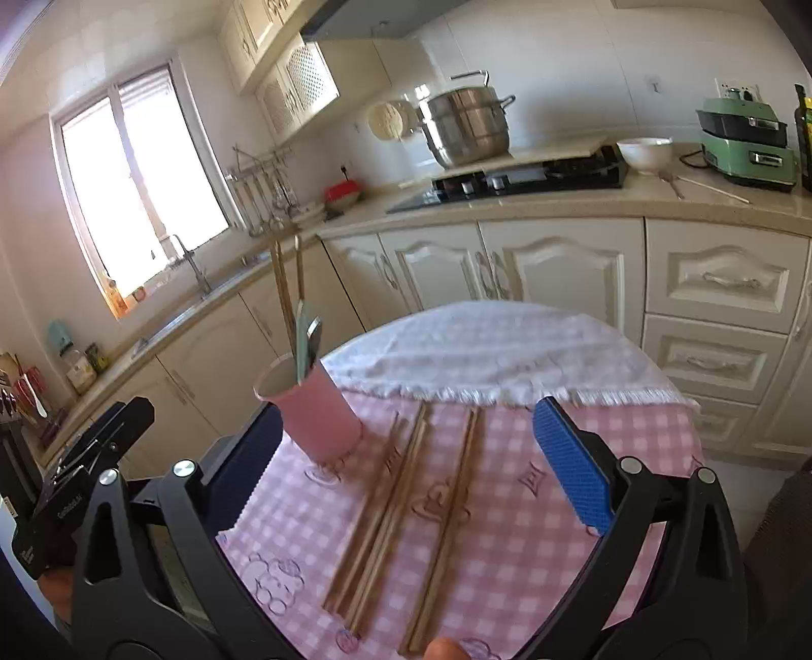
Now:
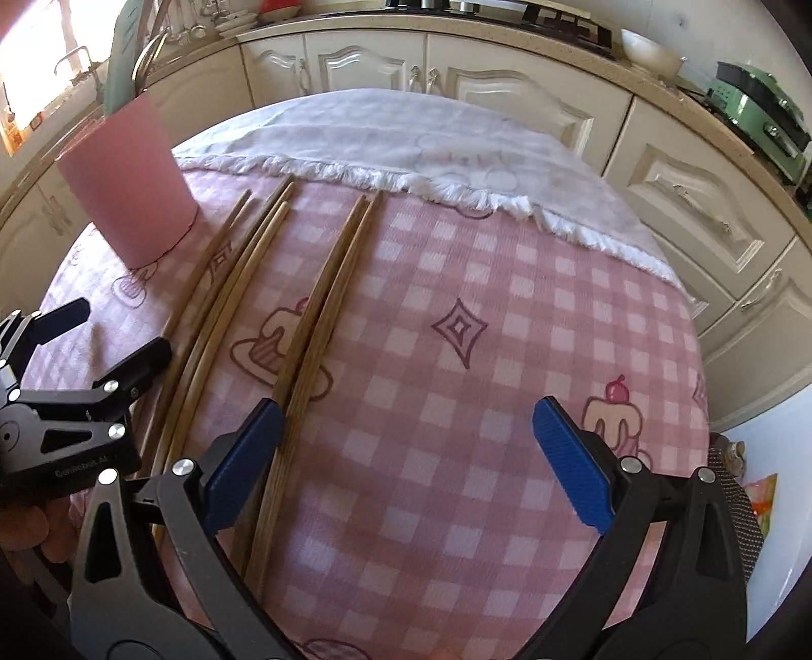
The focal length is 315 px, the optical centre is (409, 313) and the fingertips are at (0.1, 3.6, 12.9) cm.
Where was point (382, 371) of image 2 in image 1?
[495, 505]
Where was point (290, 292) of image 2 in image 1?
[440, 474]
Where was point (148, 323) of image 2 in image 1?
[347, 496]
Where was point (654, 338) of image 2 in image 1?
[654, 448]
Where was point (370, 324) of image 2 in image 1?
[486, 484]
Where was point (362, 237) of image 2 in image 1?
[474, 438]
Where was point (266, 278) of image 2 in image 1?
[425, 468]
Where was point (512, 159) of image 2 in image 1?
[557, 354]
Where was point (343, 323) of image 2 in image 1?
[472, 486]
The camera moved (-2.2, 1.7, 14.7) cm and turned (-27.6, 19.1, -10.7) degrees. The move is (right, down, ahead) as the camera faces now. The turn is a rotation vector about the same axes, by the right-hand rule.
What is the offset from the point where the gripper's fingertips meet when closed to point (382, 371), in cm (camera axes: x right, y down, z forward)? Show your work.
In image 1: (495, 505)
Lens distortion: too large to triangulate
Depth by eye ≈ 13.0 cm
Right of the camera = (x - centre x) × depth / focal length = (382 - 409) × 13.0 / 315 = -1.1 cm
Down from the camera = (y - centre y) × depth / focal length = (371 - 313) × 13.0 / 315 = 2.4 cm
Offset = (right, down, depth) - fingertips = (-1.1, 2.4, 13.0) - (0.1, 3.6, 12.9) = (-1.2, -1.2, 0.1) cm
Between the fingers? maybe
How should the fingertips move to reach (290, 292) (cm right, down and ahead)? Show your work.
In image 1: (440, 474)
Lens distortion: too large to triangulate
Depth by eye ≈ 15.2 cm
Right of the camera ≈ -6.0 cm
Down from the camera ≈ -1.0 cm
Offset = (right, down, depth) - fingertips = (-6.0, -1.0, 15.2) - (0.1, 3.6, 12.9) = (-6.1, -4.6, 2.3) cm
Between the fingers? no
